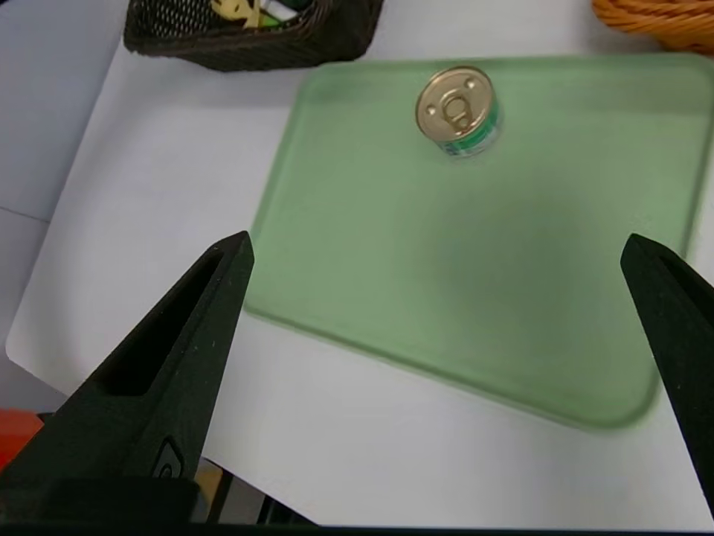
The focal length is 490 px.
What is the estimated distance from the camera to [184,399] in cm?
9.0

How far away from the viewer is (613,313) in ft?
1.04

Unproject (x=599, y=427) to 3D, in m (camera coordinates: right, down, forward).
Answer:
(0.159, 0.104, 0.302)

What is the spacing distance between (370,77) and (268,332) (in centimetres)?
26.6

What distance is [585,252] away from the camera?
1.106ft

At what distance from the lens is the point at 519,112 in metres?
0.39

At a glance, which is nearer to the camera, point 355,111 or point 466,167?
point 466,167

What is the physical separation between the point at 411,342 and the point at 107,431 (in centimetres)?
32.4

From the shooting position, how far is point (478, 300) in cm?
36.8

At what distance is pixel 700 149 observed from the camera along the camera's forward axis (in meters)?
0.32

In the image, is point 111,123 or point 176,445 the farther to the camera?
point 111,123

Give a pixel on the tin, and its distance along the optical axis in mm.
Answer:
(457,112), 374 mm

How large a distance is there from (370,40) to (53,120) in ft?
1.64

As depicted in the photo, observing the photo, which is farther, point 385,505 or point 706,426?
point 385,505

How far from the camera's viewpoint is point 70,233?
69.5 cm

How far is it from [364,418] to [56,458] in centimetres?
33.8

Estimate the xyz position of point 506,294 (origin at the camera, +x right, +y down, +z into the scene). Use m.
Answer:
(0.113, 0.020, 0.358)

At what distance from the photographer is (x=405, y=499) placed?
14.03 inches
